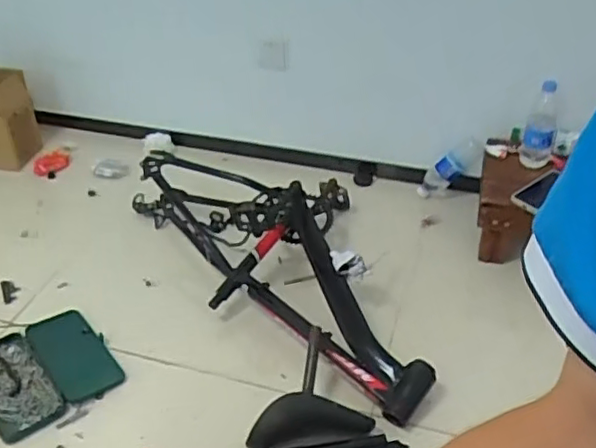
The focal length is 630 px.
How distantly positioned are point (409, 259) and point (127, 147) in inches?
34.47

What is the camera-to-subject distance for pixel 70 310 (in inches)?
54.12

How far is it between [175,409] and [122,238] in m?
0.548

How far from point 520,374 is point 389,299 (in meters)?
0.351

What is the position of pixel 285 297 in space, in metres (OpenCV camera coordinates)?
(-0.028, 0.162, 1.399)

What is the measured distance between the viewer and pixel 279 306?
1.317m

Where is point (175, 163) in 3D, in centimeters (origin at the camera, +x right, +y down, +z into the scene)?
(-29.1, -14.4, 150.6)

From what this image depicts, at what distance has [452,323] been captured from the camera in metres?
1.381

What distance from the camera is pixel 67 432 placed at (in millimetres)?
1146

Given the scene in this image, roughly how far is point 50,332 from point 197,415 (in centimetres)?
38.2

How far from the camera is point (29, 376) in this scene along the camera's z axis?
48.40 inches

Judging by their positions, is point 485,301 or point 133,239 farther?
point 133,239

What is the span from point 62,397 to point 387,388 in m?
0.612

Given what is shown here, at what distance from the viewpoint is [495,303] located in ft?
4.505

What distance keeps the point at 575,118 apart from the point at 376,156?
21.17 inches

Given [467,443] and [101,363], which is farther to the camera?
[101,363]

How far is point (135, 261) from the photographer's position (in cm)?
149.7

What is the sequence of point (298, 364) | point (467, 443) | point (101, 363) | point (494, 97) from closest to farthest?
point (467, 443) → point (101, 363) → point (298, 364) → point (494, 97)

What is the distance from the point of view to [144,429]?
115.9 centimetres

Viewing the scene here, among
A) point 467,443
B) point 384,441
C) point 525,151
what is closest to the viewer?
point 467,443

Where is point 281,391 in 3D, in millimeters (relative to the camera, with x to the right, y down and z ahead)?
(-33, 331, 1251)

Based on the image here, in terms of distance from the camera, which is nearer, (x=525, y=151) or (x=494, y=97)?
(x=525, y=151)

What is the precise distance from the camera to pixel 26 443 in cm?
113.3
